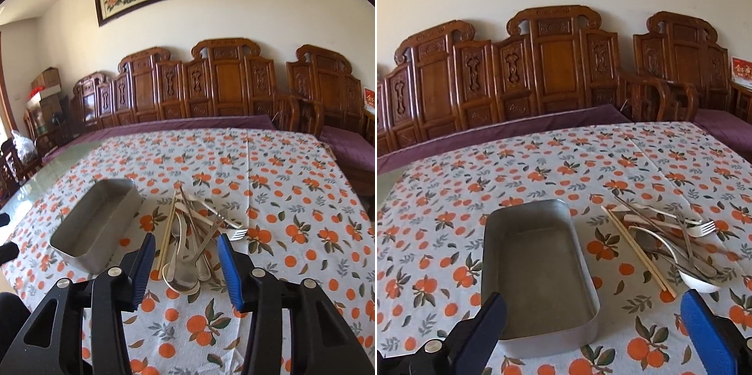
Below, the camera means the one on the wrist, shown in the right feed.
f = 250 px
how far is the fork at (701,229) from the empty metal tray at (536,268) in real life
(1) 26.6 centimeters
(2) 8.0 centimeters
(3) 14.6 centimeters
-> 1
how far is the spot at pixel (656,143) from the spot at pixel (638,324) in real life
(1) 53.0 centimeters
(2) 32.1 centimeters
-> 1
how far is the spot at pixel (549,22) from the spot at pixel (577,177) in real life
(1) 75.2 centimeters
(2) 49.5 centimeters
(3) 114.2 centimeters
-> 3
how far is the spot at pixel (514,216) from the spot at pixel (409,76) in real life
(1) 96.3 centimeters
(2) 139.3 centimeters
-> 2
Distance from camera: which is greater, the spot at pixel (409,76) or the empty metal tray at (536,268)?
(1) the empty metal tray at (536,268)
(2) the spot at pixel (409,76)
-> 2
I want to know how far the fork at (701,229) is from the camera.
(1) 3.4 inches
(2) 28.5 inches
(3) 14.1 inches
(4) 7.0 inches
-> 3
